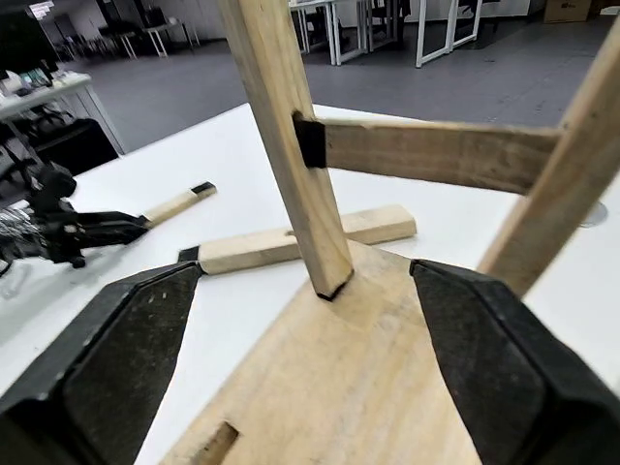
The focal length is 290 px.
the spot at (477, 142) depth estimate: 4.6 inches
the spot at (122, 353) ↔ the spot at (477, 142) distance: 5.3 inches
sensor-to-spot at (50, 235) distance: 12.6 inches
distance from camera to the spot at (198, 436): 6.6 inches
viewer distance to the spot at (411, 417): 6.3 inches
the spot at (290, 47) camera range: 5.6 inches
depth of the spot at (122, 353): 2.4 inches
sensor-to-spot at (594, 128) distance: 3.4 inches
